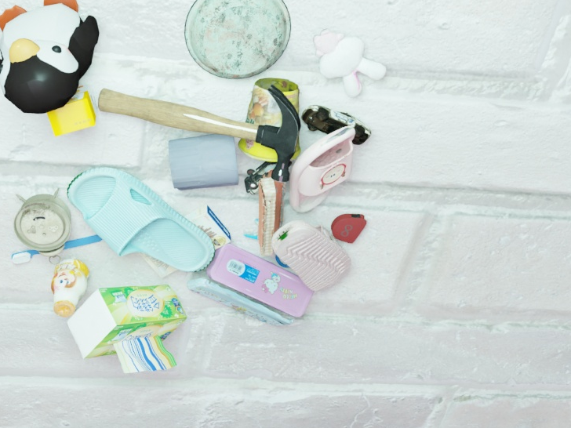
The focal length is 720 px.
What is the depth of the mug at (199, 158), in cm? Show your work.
Endpoints: (168, 161), (237, 161)
True size ≈ 11.0 cm
Size in pixels = 237 - 168 = 69 px
Distance from the camera = focal length · true size / size in pixels = 720 · 11.0 / 69 = 114.8 cm
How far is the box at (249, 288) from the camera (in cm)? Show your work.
Endpoints: (208, 265), (306, 310)
True size ≈ 19.8 cm
Size in pixels = √((306 - 208)² + (310 - 265)²) = 108 px
Distance from the camera = focal length · true size / size in pixels = 720 · 19.8 / 108 = 132.0 cm
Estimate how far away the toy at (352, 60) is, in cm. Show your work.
Endpoints: (314, 37), (361, 90)
True size ≈ 10.7 cm
Size in pixels = √((361 - 314)² + (90 - 37)²) = 71 px
Distance from the camera = focal length · true size / size in pixels = 720 · 10.7 / 71 = 108.5 cm
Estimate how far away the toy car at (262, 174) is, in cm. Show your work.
Endpoints: (244, 185), (279, 168)
True size ≈ 6.4 cm
Size in pixels = √((279 - 244)² + (185 - 168)²) = 39 px
Distance from the camera = focal length · true size / size in pixels = 720 · 6.4 / 39 = 118.2 cm
